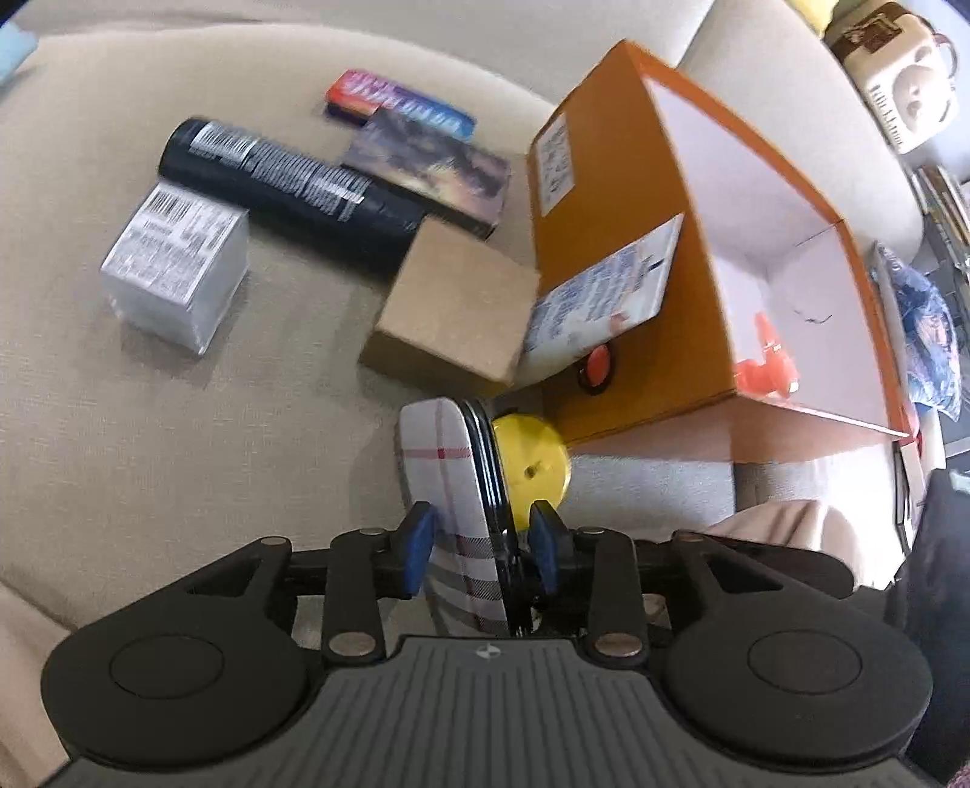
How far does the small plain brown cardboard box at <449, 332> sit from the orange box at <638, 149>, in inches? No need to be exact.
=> 5
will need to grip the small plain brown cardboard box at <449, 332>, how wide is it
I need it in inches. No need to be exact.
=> 2
